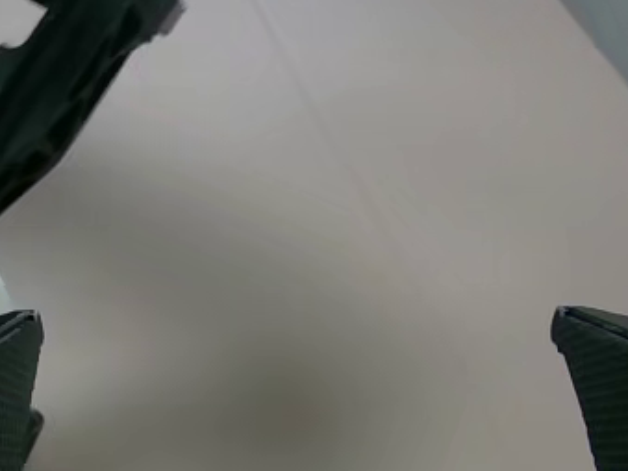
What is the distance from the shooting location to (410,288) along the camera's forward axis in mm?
472

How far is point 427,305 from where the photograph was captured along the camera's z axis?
0.470m

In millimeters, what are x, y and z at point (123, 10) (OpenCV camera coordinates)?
(-42, -49, 159)

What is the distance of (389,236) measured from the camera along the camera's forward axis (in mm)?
493

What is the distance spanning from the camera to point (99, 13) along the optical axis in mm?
155

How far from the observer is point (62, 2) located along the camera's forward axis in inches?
6.03

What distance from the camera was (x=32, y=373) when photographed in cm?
9.7

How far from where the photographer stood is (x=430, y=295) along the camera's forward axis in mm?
477

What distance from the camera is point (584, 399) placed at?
0.332 feet

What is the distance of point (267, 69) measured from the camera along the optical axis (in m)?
0.531
